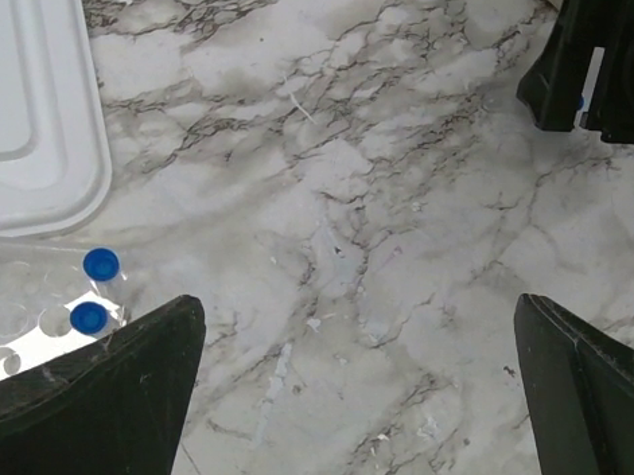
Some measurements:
deeper object, the surface at <615, 245> vs the surface at <277, 257>: The surface at <615, 245>.
the surface at <378, 398> distance from lens: 340 millimetres.
the surface at <290, 363> / the surface at <277, 257> distance: 61 millimetres.
nearest pick (the surface at <622, 185>, the surface at <427, 345>): The surface at <427, 345>.
distance camera to the surface at <226, 253>: 339 millimetres.
depth to the surface at <290, 363>: 333 millimetres.
